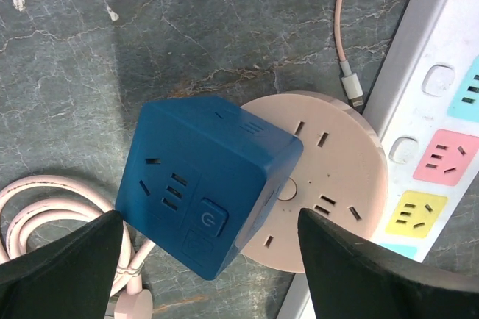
with the white power strip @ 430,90 stationary, does the gripper need to move left to line up with it? (yes/no)
Answer: No.
Which item is closer to the fingertips of the robot's gripper, the round socket @ 339,176 or the blue cube socket @ 211,162?
Answer: blue cube socket
To put the white power strip at the round socket @ 339,176, which way in the frame must it move? Answer with up or down.
Answer: down
